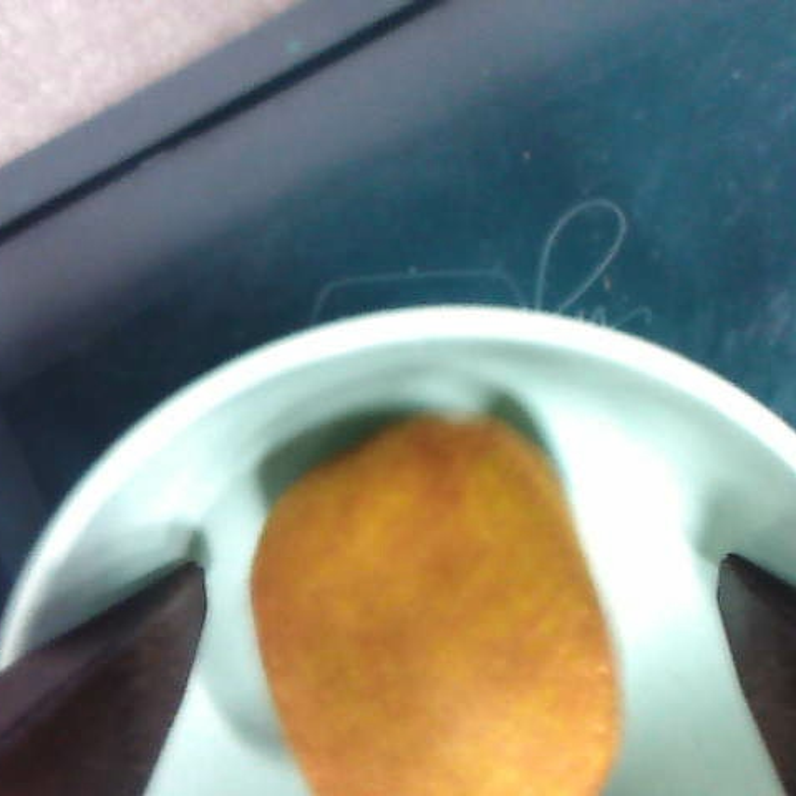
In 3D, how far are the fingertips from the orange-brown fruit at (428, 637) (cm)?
2 centimetres, roughly.
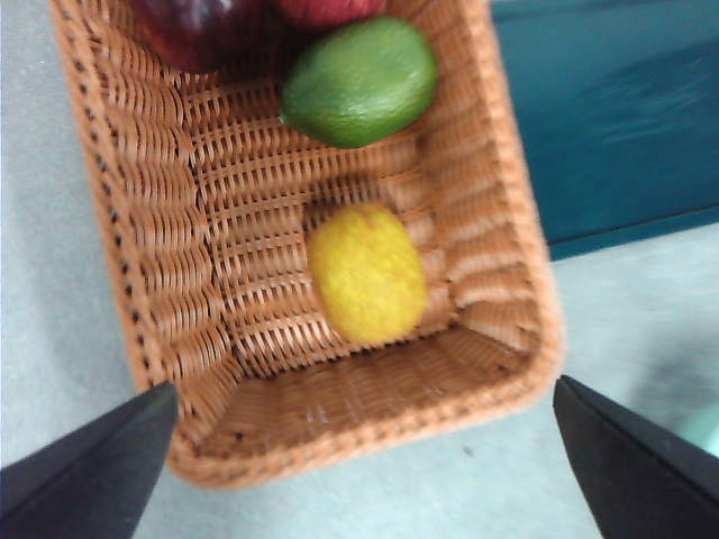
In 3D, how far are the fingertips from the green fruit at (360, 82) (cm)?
17 centimetres, roughly.
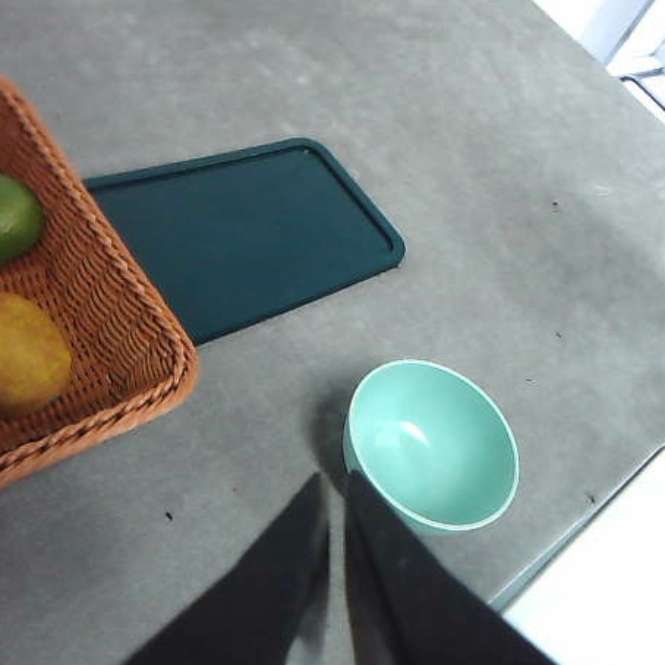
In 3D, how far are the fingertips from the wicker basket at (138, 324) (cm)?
31 centimetres, roughly.
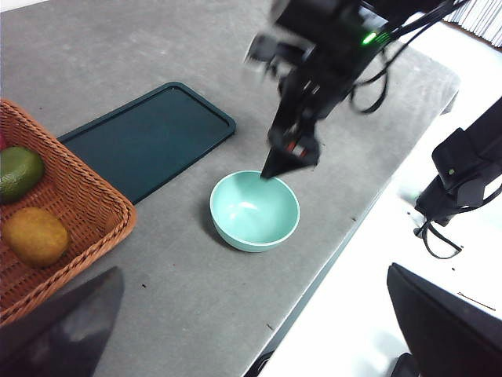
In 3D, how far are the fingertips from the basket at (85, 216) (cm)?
40 centimetres, roughly.
